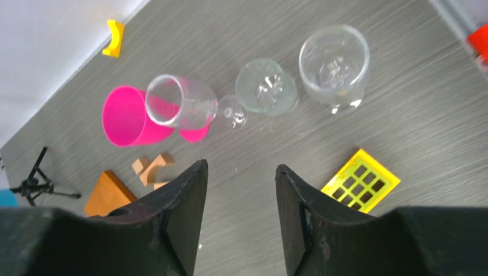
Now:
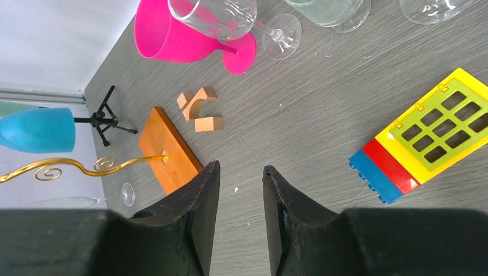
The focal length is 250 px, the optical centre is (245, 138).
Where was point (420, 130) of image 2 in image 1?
[343, 191]
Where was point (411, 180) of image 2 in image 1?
hidden
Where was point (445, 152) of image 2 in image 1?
[361, 206]
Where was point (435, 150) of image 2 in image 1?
[355, 204]
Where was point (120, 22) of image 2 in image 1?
[55, 82]
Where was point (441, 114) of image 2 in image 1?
[354, 180]
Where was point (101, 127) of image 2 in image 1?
[32, 195]
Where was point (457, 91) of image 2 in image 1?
[362, 165]
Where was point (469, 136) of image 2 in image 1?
[372, 195]
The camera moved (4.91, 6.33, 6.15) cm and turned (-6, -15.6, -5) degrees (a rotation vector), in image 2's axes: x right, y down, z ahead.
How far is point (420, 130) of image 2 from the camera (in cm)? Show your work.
Same point in image 1: (343, 191)
Lens distortion: small
Corrected for the turn = (343, 191) rotated by (6, 15.6, 5) degrees = (425, 183)
Parallax in y = 183 - 130 = 53 px
Pixels from centre = 183 - 138 = 45 px
Depth = (focal length * move down - pixels from centre * move ahead) / parallax = (250 * 6.33 - 45 * 6.15) / 53 = (1582.5 - 276.75) / 53 = 1305.75 / 53 = 24.6 cm
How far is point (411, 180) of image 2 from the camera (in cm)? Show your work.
Same point in image 1: hidden, so can't triangulate
Depth by eye ≈ 25.0 cm
